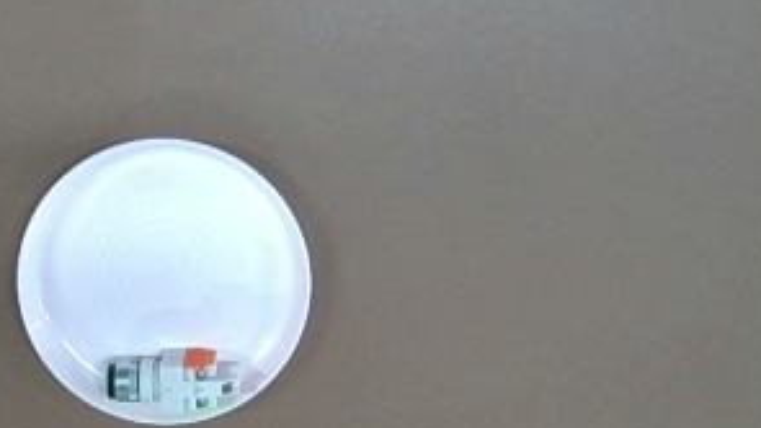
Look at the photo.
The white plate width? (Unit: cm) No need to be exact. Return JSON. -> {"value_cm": 18}
